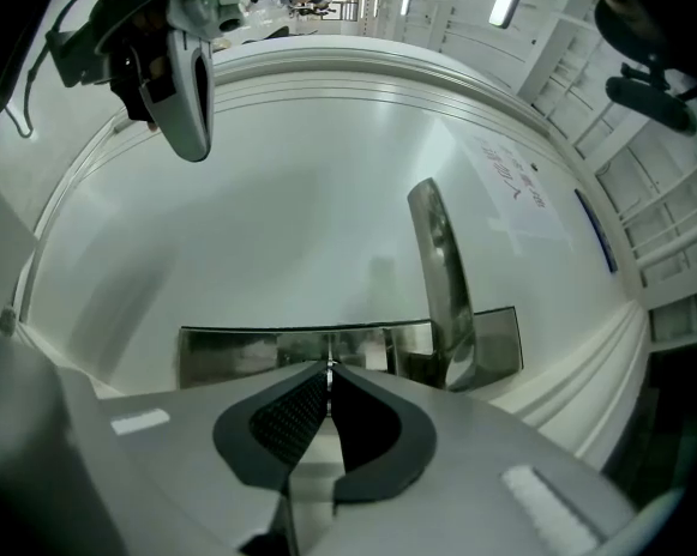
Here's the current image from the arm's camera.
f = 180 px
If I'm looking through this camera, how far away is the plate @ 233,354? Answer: 12.3 cm
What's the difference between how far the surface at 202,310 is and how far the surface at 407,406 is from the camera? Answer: 6.7 cm
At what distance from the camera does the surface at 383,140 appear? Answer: 23.2 cm
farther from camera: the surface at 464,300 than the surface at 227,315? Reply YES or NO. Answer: NO
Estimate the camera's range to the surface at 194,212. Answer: 16.3 cm
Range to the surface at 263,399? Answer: 6.3 cm
